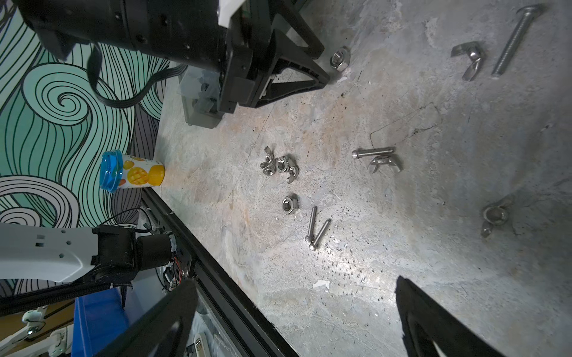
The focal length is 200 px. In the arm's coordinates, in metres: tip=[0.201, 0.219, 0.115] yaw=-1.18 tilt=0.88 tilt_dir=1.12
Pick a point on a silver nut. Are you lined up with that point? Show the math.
Silver nut: at (289, 202)
Going straight down, the gripper lands at: (370, 252)
Gap right in the image: about -0.095 m
Gap up in the image: about 0.043 m
Image right, in the arm's axes = (cos(yaw), sin(yaw)) = (cos(-1.18), sin(-1.18)) = (0.381, -0.925)
Image up, in the arm's axes = (-sin(yaw), cos(yaw)) = (0.925, 0.381)
Move = gap right * image right + gap up * image up = -0.095 * (0.381, -0.925) + 0.043 * (0.925, 0.381) = (0.004, 0.104) m
Target = tip + move = (0.201, 0.219) + (0.004, 0.104) = (0.205, 0.323) m
Length of the move = sqrt(0.004^2 + 0.104^2) = 0.104 m
Lined up (within 0.02 m)? 0.104 >= 0.02, so no
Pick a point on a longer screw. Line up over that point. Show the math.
Longer screw: at (326, 223)
Going straight down, the gripper lands at: (370, 252)
Gap right in the image: about -0.043 m
Gap up in the image: about 0.022 m
Image right, in the arm's axes = (cos(yaw), sin(yaw)) = (cos(-1.18), sin(-1.18)) = (0.381, -0.925)
Image up, in the arm's axes = (-sin(yaw), cos(yaw)) = (0.925, 0.381)
Move = gap right * image right + gap up * image up = -0.043 * (0.381, -0.925) + 0.022 * (0.925, 0.381) = (0.004, 0.048) m
Target = tip + move = (0.201, 0.219) + (0.004, 0.048) = (0.205, 0.267) m
Length of the move = sqrt(0.004^2 + 0.048^2) = 0.048 m
Lined up to begin with (within 0.02 m)? 0.048 >= 0.02, so no
